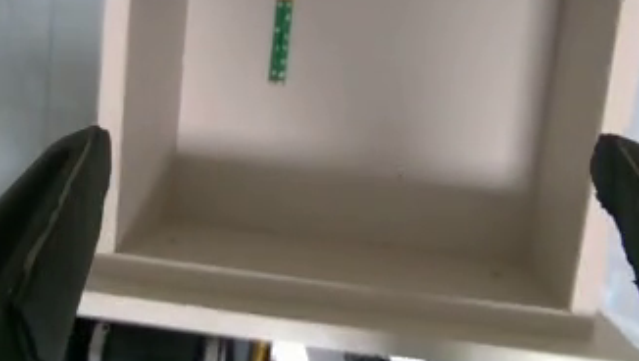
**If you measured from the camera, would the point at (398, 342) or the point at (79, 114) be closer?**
the point at (398, 342)

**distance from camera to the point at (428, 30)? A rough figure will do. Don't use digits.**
fifty centimetres

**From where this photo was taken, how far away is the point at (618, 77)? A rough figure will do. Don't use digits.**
thirty-eight centimetres

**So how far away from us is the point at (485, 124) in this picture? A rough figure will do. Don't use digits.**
fifty-two centimetres

